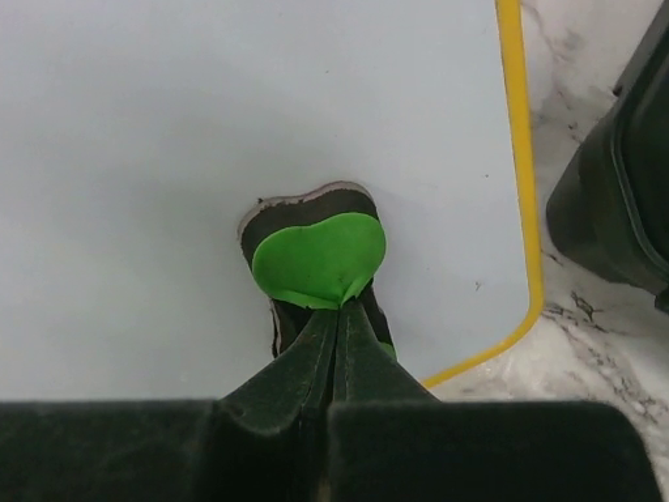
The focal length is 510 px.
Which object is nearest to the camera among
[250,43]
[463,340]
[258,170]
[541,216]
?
[250,43]

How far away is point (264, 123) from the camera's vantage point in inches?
4.81

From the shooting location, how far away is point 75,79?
0.101m

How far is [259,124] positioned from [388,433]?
0.101m

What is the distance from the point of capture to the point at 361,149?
13.1 cm

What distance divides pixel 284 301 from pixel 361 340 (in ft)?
0.114

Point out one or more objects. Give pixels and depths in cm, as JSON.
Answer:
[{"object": "board", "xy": [463, 191], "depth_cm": 14.6}, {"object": "small green eraser", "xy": [319, 256], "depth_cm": 13.2}]

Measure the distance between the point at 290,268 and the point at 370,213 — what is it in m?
0.025

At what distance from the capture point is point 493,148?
0.136m

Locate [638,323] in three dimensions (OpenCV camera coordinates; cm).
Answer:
(14.4, 3.4, 23.5)

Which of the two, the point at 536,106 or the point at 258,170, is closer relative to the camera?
the point at 258,170

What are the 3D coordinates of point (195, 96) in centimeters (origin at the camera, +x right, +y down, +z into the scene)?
(-3.1, -3.4, 11.5)

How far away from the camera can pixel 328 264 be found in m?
0.132

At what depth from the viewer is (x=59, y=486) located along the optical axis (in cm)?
3.2

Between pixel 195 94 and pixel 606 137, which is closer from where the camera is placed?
pixel 195 94

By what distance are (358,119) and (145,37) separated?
0.165 feet

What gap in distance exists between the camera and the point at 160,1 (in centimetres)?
9.7

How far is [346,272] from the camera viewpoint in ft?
0.437
